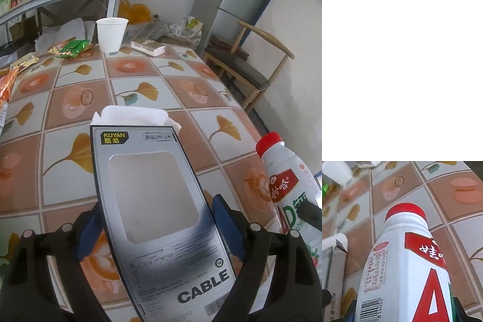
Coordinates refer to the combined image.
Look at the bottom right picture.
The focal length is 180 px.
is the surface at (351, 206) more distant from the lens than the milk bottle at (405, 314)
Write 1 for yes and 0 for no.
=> 1
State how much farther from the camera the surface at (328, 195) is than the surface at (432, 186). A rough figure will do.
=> 11 inches
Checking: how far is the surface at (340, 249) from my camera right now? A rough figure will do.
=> 10 inches
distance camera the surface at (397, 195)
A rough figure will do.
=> 11 inches
